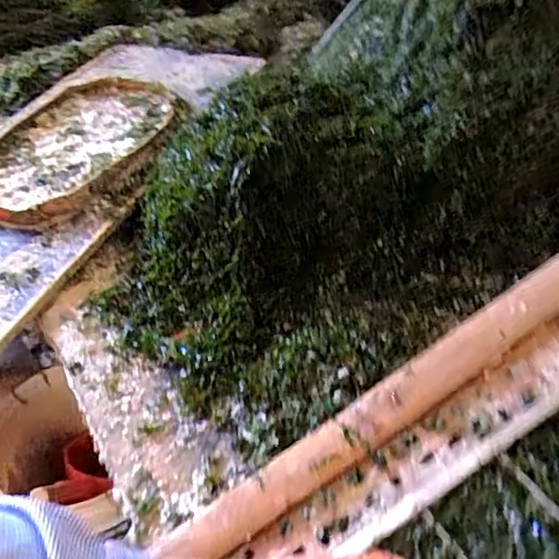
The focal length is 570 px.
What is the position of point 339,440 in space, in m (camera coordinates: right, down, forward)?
(0.045, 0.123, 0.438)

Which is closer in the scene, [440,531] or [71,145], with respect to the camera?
[440,531]

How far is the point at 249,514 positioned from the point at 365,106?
0.534 metres

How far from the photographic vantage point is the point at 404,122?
0.724m

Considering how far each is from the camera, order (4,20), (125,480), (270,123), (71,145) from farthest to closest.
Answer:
(4,20) > (71,145) > (270,123) > (125,480)

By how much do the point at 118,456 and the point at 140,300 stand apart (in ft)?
0.678

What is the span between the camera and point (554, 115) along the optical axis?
696 mm

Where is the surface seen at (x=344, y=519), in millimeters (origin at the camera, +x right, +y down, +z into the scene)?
(47, 175, 416)

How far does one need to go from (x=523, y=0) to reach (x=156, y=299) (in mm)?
562

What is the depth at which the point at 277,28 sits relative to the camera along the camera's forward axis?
4.155 feet

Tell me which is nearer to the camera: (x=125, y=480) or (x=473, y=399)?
(x=473, y=399)

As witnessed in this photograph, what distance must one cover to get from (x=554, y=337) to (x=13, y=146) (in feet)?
2.536

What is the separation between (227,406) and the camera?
54.5cm

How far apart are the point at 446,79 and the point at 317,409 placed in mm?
453

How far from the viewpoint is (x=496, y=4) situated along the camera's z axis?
71.0 cm

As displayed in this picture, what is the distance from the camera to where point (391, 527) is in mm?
378

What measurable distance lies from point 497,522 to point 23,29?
1.515 m

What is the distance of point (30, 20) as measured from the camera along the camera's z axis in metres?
1.391

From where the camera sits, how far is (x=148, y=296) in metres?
0.666

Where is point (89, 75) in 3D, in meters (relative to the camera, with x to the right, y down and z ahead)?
(-0.353, -0.379, 1.031)

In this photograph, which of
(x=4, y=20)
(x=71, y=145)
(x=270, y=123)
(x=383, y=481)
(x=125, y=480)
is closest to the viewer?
(x=383, y=481)

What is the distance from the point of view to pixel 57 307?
2.091 ft

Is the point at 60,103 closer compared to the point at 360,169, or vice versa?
the point at 360,169
